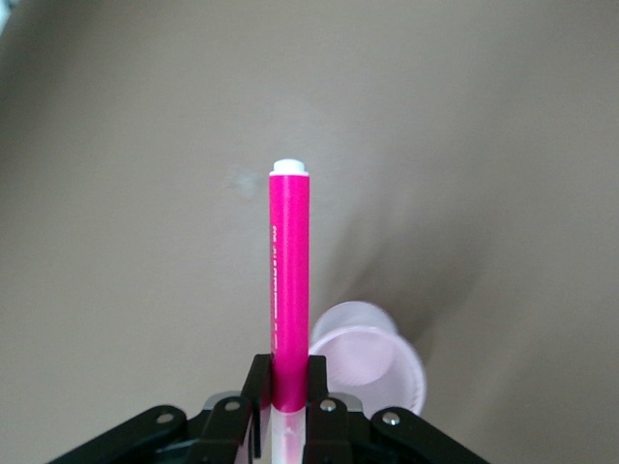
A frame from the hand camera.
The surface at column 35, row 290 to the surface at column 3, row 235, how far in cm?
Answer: 6 cm
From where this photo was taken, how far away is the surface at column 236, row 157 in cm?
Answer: 35 cm
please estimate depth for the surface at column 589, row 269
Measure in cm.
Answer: 34 cm
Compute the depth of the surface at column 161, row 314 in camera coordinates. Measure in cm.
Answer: 36 cm
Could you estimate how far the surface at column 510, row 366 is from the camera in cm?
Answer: 35 cm
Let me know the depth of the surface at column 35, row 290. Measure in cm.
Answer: 37 cm
